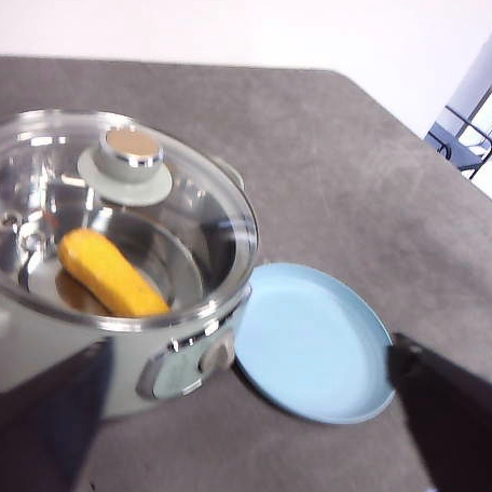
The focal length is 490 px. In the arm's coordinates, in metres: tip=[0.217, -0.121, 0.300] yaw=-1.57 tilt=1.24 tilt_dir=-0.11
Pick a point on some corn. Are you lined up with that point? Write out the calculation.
Corn: pixel (110, 275)
Spot straight below the gripper: below the picture
Offset right in the picture ≈ -0.059 m
Offset up in the picture ≈ 0.211 m
Picture right, in the arm's axes = (cos(yaw), sin(yaw)) = (cos(-1.57), sin(-1.57)) = (0.001, -1.000)
Picture up, in the arm's axes = (-sin(yaw), cos(yaw)) = (1.000, 0.001)
Move = offset right * picture right + offset up * picture up = -0.059 * (0.001, -1.000) + 0.211 * (1.000, 0.001) = (0.211, 0.059) m
Goal = tip + move = (0.217, -0.121) + (0.211, 0.059) = (0.428, -0.062) m
Length of the move = sqrt(0.211^2 + 0.059^2) = 0.219 m
Lined up (within 0.02 m)? 0.219 >= 0.02, so no
